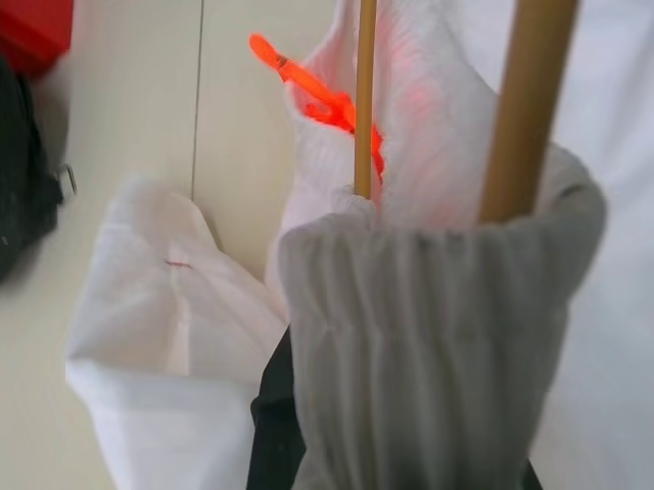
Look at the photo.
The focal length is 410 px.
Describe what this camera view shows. Grey gathered fabric fills the lower middle of the view, with two tan rods rising behind its top edge. Behind it are white cloth and a bright orange item, lying over a pale surface with a dark seam. A red object and a black item sit at the left edge.
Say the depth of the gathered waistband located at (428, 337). 0.057 metres
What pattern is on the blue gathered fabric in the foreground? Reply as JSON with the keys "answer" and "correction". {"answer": "no printed pattern, just vertical folds", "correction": "the gathered fabric in the foreground is grey, not blue"}
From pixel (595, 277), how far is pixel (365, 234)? 0.115 metres
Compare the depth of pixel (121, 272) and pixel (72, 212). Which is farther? pixel (72, 212)
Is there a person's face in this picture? No, there isn't.
